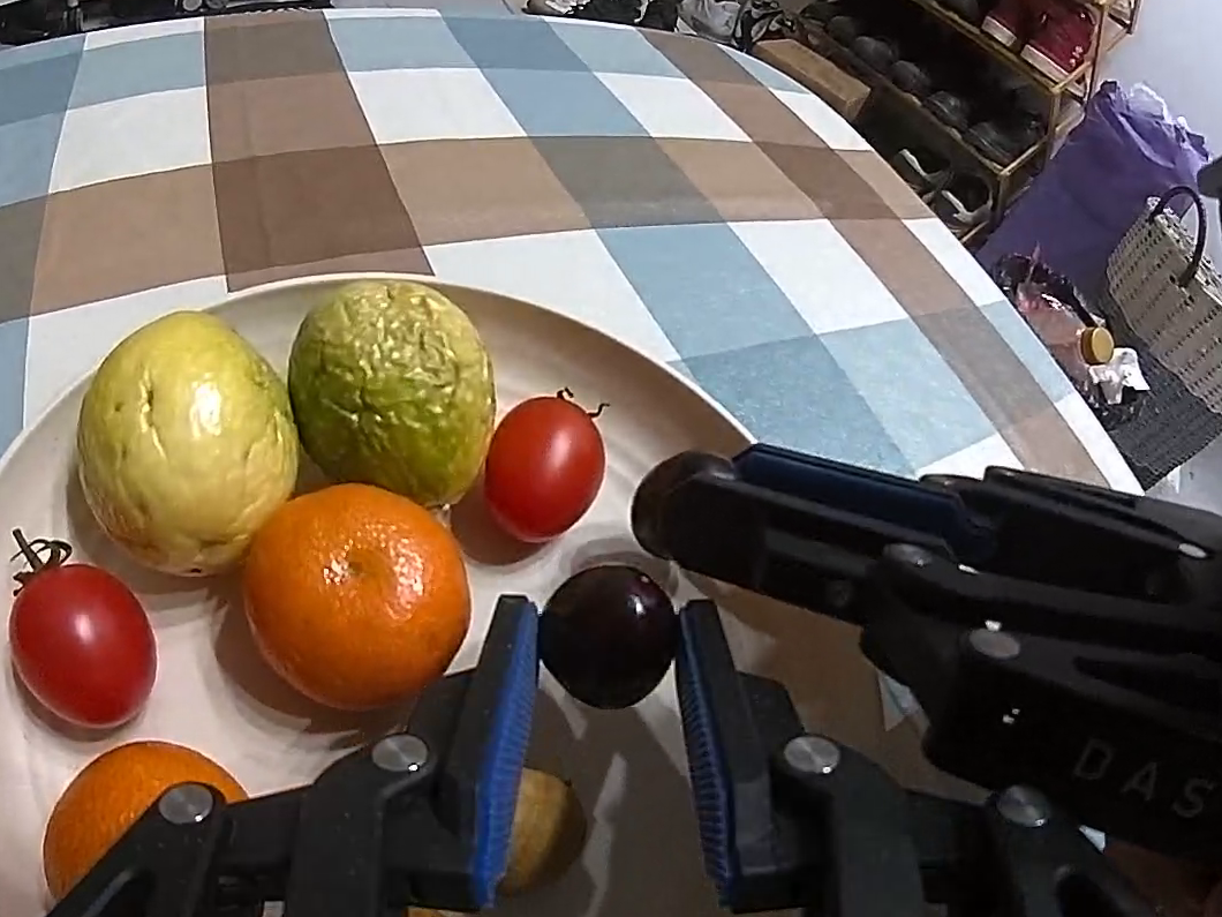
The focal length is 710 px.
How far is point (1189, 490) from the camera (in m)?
1.241
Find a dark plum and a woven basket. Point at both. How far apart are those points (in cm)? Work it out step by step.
Dark plum: at (609, 663), depth ≈ 11.5 cm
Woven basket: at (1168, 300), depth ≈ 73.6 cm
Offset across the image ≈ 80.5 cm
Depth offset = 73.6 - 11.5 = 62.1 cm
Distance = √(offset across the image² + depth offset²) = √(80.5² + 62.1²) = 101.7 cm
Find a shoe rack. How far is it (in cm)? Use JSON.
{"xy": [995, 0], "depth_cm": 109.2}
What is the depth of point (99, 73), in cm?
23.1
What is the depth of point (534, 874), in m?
0.108
